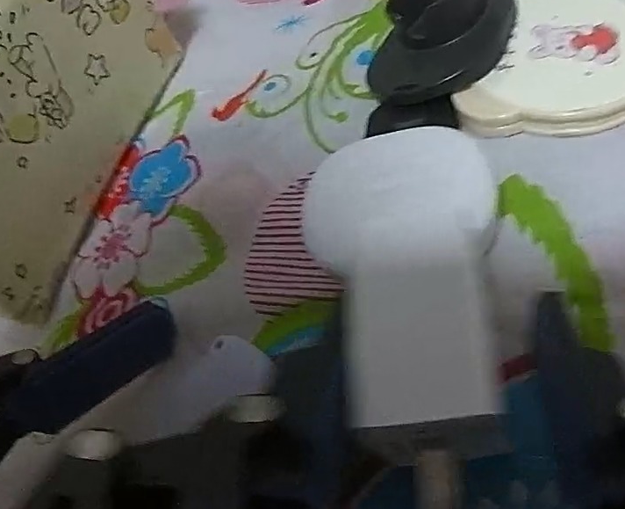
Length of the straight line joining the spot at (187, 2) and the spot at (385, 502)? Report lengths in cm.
Approximately 29.3 cm.
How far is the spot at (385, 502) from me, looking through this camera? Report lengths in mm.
Approximately 116 mm.
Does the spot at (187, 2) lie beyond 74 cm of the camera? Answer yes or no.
No.
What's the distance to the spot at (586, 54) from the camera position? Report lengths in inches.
Approximately 5.9 in.
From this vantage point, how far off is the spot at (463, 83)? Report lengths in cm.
Approximately 16.1 cm.
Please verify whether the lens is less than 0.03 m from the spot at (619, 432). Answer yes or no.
No.
